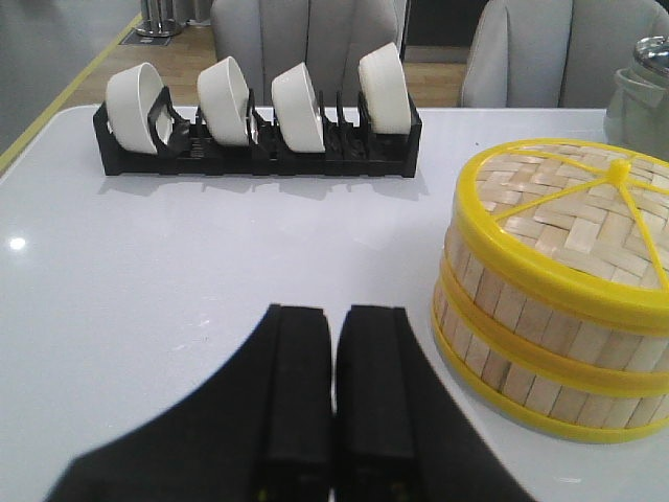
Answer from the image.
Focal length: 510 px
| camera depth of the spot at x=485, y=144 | 79cm. |
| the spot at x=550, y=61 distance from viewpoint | 105cm. |
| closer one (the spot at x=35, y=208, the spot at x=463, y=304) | The spot at x=463, y=304. |
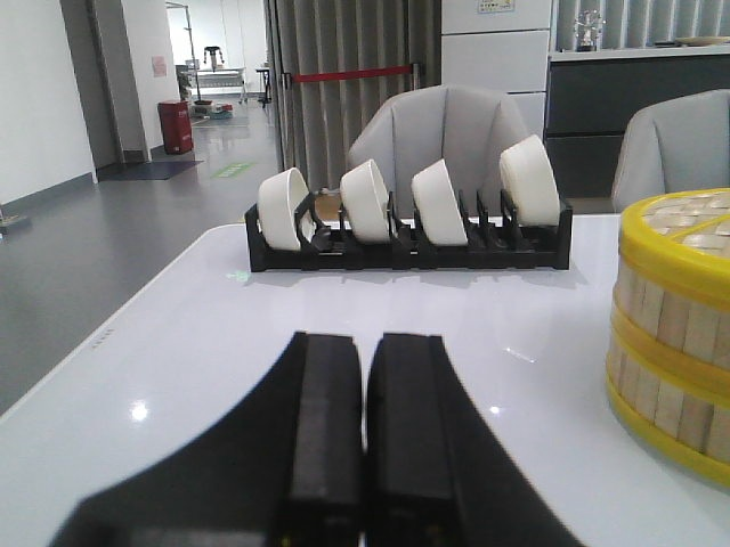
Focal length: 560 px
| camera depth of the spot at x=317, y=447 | 8cm. |
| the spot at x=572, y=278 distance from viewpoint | 67cm. |
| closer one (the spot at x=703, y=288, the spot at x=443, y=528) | The spot at x=443, y=528. |
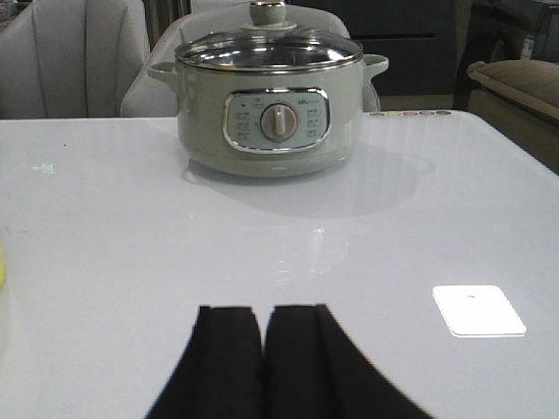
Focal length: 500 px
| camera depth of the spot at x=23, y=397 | 32cm. |
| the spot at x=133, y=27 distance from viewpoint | 141cm. |
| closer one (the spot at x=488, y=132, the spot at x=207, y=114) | The spot at x=207, y=114. |
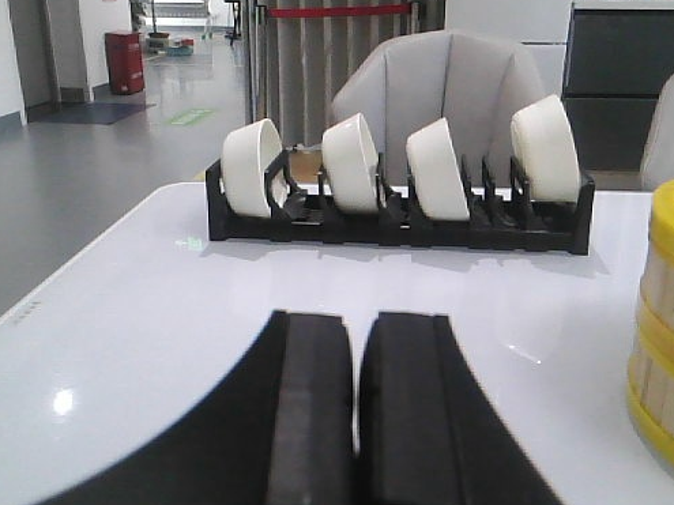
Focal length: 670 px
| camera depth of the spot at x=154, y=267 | 67cm. |
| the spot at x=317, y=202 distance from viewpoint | 80cm. |
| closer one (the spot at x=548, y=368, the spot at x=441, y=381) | The spot at x=441, y=381. |
